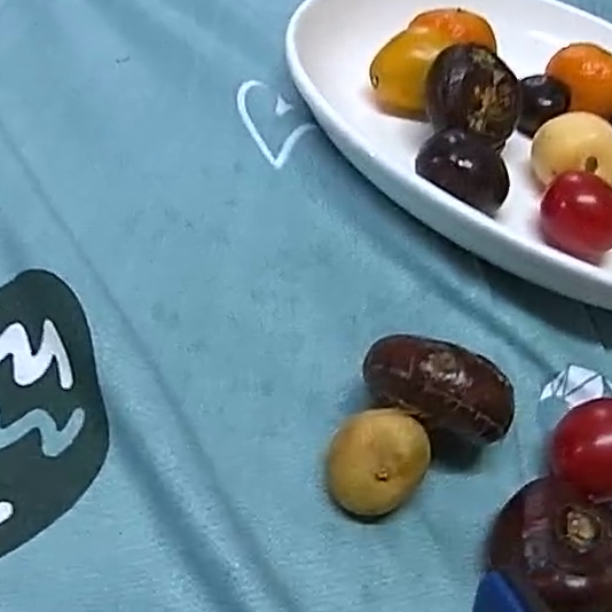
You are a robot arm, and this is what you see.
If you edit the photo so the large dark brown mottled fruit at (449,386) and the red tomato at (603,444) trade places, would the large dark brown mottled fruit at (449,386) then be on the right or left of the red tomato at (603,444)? Right.
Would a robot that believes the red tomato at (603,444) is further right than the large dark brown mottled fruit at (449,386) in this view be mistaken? No.
